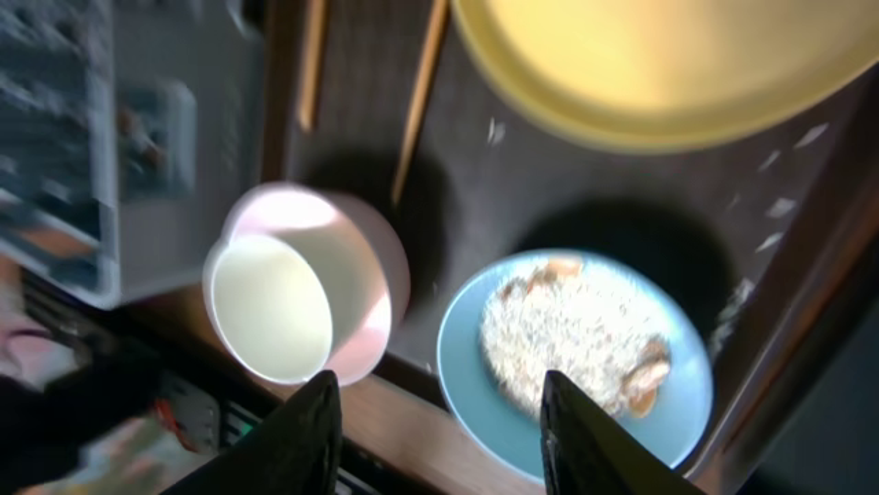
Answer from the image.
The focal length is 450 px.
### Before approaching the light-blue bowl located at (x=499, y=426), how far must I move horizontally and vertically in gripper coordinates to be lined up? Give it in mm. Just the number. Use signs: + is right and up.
[34, -120]

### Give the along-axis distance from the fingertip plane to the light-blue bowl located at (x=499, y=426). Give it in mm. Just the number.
109

